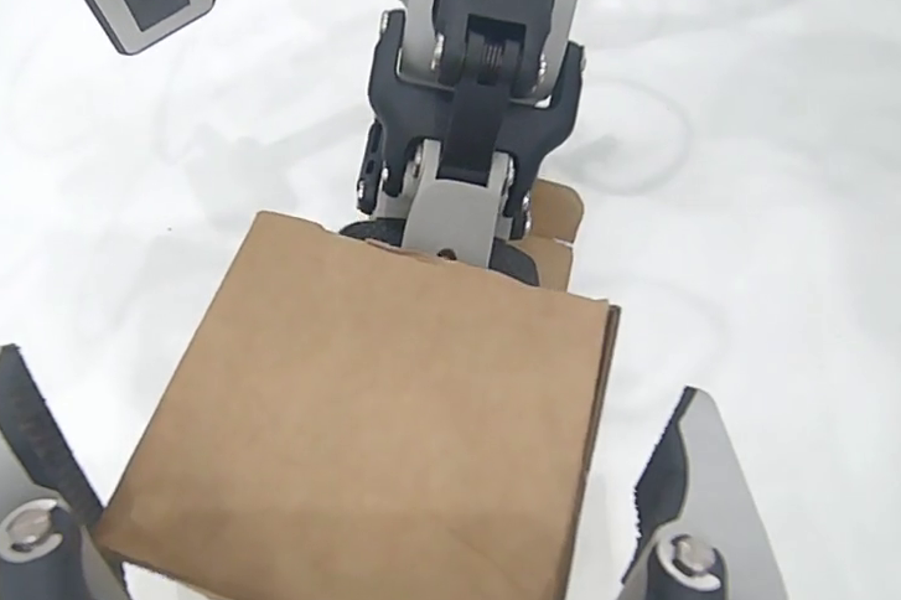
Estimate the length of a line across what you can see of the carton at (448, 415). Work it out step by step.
Real span: about 8.0 cm
Edges: (199, 328), (588, 465)
Span in pixels = sqrt((588 - 199)^2 + (465 - 328)^2) = 412 px
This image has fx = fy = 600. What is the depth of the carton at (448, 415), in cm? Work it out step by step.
Depth = focal length * real span / span in pixels = 600 * 8.0 / 412 = 11.7 cm
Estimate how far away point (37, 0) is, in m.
0.310
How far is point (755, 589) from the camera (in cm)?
8.2
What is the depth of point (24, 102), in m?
0.274
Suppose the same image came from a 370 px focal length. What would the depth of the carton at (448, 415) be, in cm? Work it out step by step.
Depth = focal length * real span / span in pixels = 370 * 8.0 / 412 = 7.2 cm
